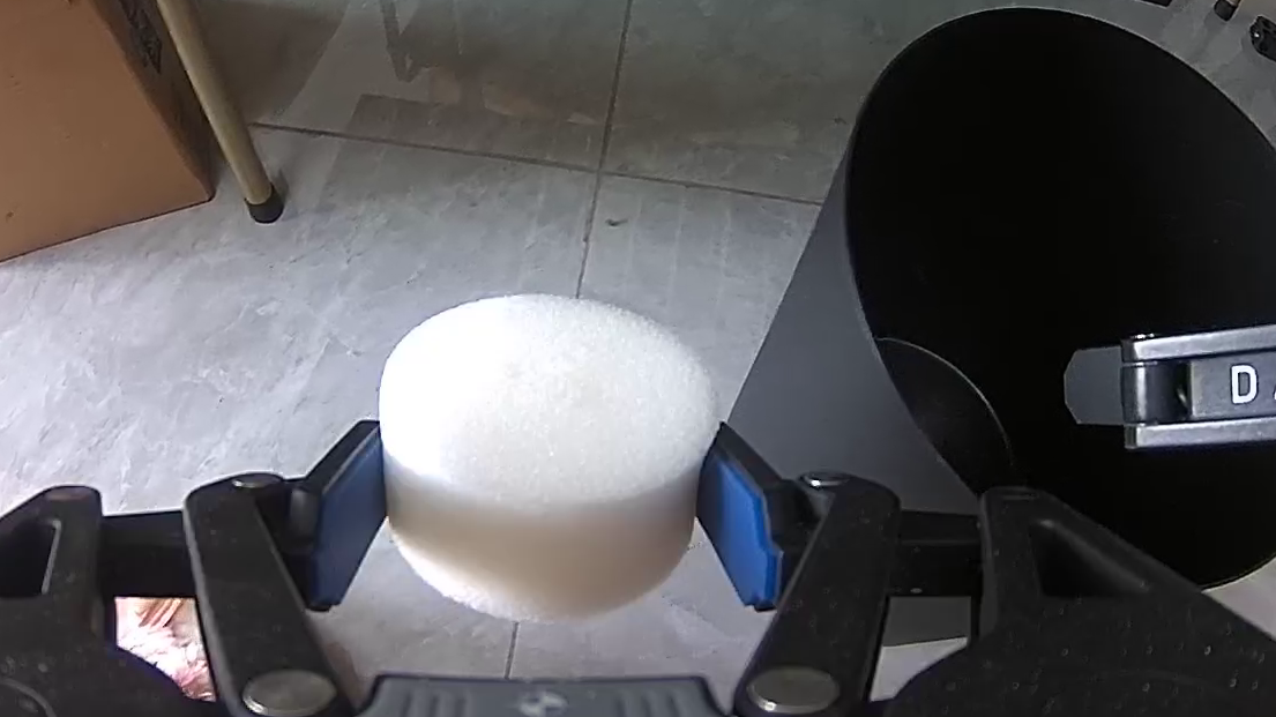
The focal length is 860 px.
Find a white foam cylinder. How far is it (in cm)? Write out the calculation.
Pixel: (547, 430)
Endpoints: (385, 457), (703, 457)
Size in pixels = 703 - 385 = 318 px
Real size ≈ 4.7 cm
Depth = focal length · real size / size in pixels = 860 · 4.7 / 318 = 12.7 cm
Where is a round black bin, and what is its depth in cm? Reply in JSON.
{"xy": [1054, 191], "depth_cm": 35.6}
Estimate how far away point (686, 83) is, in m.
0.620
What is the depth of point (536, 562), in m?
0.120
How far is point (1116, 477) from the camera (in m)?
0.348
